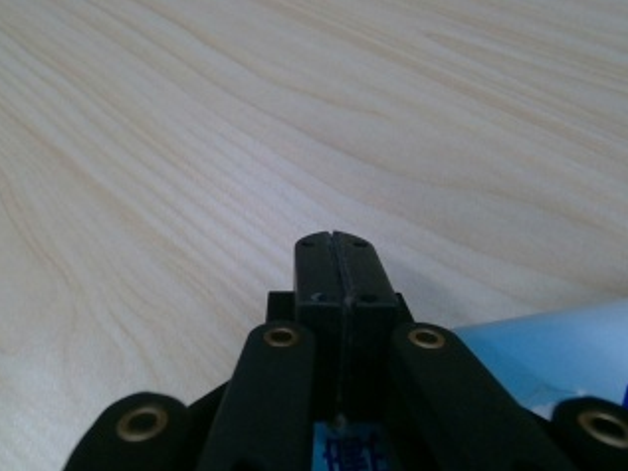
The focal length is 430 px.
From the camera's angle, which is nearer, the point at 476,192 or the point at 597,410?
the point at 597,410

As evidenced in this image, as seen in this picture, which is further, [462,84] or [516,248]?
[462,84]

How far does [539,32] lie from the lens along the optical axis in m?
0.175

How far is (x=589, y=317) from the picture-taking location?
93mm

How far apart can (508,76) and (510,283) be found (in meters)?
0.084

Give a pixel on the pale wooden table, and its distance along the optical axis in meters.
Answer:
(115, 147), 0.164 meters

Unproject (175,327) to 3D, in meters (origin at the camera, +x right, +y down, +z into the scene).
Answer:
(-0.043, 0.028, 0.130)

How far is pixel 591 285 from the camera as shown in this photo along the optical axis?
129mm

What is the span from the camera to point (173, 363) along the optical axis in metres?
0.125

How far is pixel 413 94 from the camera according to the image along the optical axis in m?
0.166

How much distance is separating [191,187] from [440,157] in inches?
3.48

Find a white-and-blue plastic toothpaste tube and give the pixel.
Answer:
(591, 339)

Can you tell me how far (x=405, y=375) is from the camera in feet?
0.219

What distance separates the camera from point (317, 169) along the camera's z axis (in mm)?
153

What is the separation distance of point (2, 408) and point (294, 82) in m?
0.150

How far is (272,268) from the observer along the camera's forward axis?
13.7 centimetres

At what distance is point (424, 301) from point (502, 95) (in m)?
0.086

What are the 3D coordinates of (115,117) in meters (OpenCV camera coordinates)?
(-0.081, -0.048, 0.171)

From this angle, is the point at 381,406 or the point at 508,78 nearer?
the point at 381,406
